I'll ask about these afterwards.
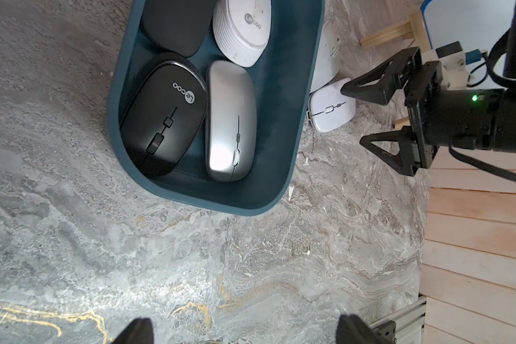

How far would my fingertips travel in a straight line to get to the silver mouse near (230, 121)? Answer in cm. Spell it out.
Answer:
eighteen centimetres
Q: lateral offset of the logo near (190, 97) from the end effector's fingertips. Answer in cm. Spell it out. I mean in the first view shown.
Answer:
four centimetres to the left
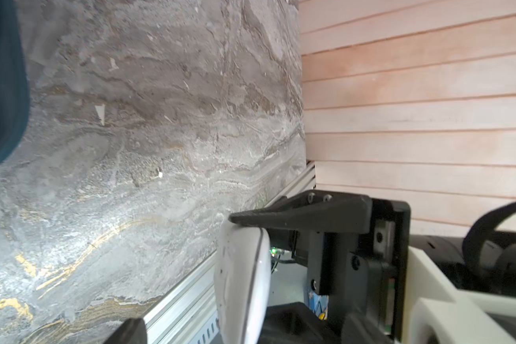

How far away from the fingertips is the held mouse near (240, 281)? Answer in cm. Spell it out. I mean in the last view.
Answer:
four centimetres
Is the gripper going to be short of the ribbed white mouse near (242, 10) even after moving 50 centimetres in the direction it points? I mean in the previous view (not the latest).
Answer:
no
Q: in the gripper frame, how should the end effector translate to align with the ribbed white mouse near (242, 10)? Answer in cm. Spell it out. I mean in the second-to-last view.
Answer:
zero centimetres to the left and ten centimetres up
